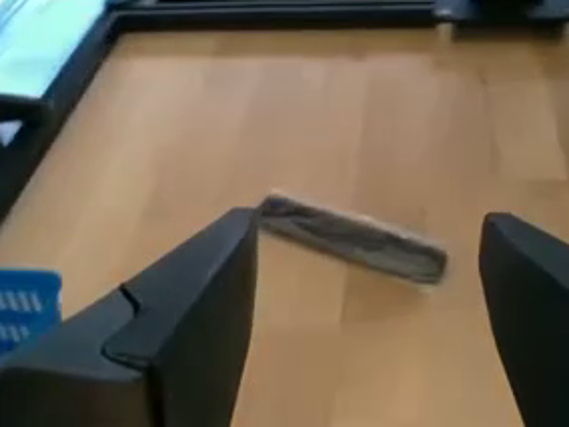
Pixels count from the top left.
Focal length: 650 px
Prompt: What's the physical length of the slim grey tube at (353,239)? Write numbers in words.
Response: five inches

